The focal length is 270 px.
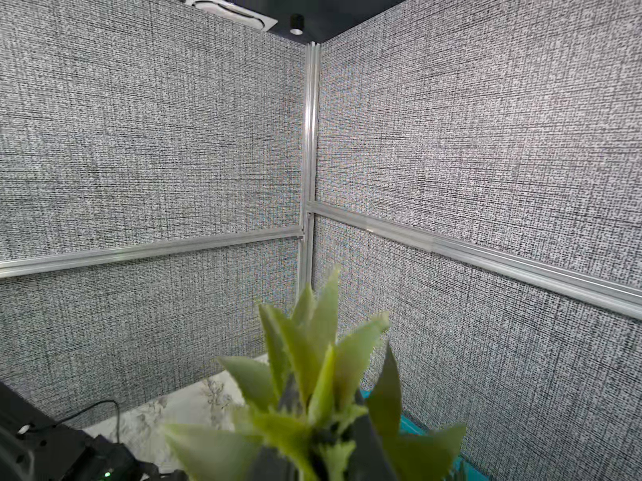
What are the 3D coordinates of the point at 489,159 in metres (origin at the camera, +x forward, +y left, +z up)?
(0.490, -0.310, 0.140)

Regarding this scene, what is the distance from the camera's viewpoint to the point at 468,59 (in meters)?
0.492

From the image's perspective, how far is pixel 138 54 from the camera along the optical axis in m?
0.603

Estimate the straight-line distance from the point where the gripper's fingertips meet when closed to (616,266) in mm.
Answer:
507

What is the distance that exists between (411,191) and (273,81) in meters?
0.519

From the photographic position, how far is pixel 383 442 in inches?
3.78

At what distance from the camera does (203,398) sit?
0.770m

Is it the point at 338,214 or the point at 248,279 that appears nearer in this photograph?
the point at 338,214

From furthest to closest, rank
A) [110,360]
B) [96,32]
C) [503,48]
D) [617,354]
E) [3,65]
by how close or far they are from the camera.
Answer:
[110,360] > [96,32] > [3,65] > [503,48] > [617,354]

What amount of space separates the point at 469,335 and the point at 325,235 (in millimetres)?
514

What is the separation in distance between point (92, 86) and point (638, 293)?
1001 millimetres

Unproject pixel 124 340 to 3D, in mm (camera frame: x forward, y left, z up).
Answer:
(732, 528, -250)

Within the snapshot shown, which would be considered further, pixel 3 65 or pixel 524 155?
pixel 3 65

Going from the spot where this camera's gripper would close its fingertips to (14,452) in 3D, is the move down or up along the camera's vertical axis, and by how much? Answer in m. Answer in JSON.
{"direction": "down", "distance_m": 0.157}

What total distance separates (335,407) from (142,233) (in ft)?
2.528

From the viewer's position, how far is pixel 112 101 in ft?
1.954

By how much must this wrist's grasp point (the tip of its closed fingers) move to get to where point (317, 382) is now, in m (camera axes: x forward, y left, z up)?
(-0.013, 0.002, 0.008)

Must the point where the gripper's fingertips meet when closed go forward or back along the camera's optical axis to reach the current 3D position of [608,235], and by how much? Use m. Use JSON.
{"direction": "forward", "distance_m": 0.286}

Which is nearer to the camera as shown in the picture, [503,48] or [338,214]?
[503,48]

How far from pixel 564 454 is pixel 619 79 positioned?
0.552 meters

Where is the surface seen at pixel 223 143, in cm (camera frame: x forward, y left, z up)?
(75.9, 27.6, 25.7)

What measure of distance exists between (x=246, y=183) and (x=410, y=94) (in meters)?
0.509

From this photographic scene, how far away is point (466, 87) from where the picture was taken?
0.502m

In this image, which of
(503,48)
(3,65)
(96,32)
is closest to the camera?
(503,48)

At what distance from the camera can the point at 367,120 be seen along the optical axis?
27.96 inches

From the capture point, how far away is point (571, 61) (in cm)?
38.3

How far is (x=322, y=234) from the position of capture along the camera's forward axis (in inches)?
37.52
